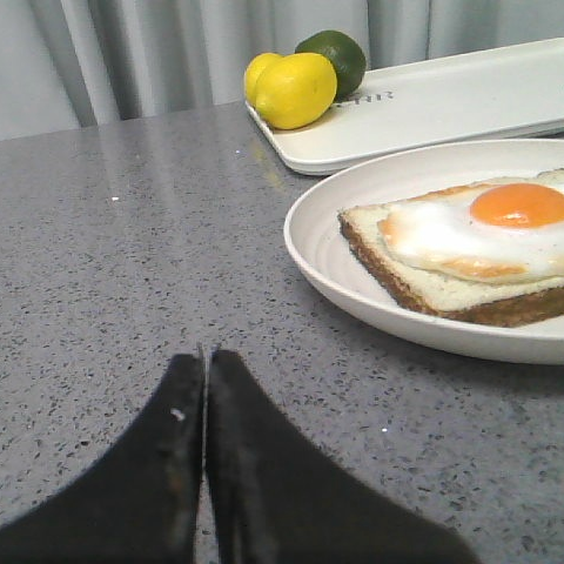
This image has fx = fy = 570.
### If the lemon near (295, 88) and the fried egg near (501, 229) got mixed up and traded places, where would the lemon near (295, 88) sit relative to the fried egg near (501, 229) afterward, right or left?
right

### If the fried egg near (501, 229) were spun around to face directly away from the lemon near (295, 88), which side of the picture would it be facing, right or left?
right

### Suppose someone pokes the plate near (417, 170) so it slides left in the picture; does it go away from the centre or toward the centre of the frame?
toward the centre

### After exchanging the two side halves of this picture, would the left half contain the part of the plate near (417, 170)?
yes

